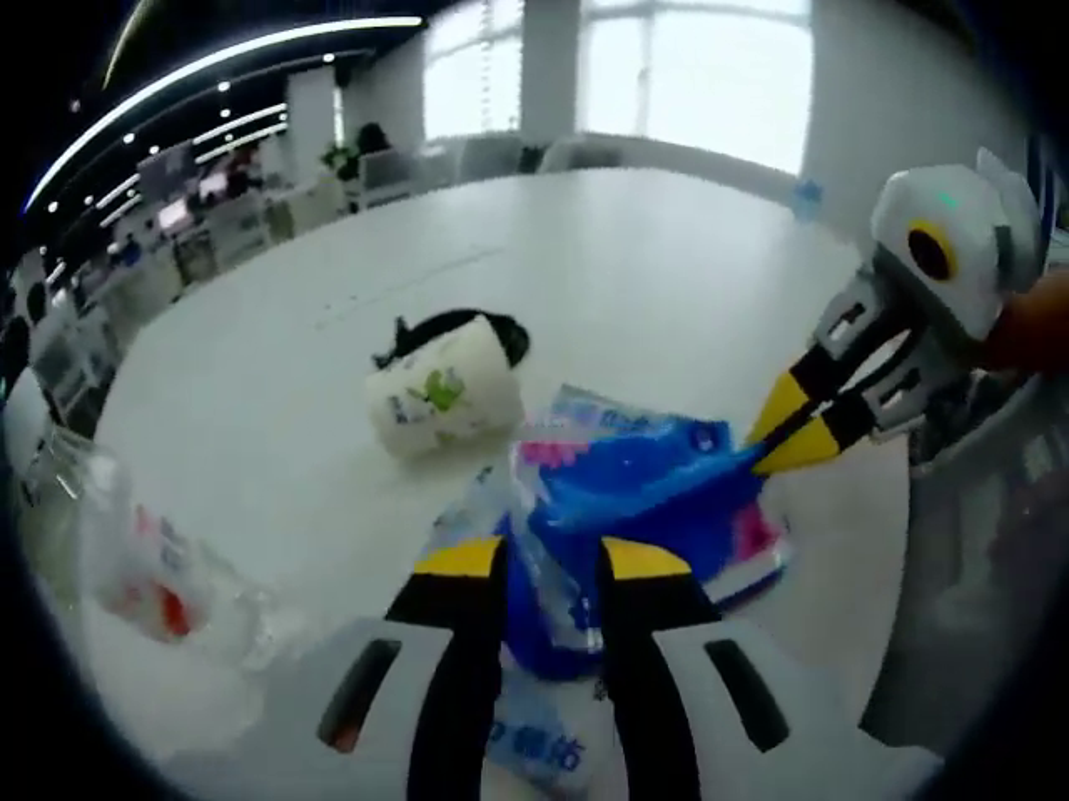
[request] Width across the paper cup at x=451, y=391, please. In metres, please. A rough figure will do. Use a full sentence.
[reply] The true width of the paper cup at x=451, y=391 is 0.05 metres.
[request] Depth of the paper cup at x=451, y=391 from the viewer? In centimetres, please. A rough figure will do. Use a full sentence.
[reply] The z-distance from the camera to the paper cup at x=451, y=391 is 18 centimetres.
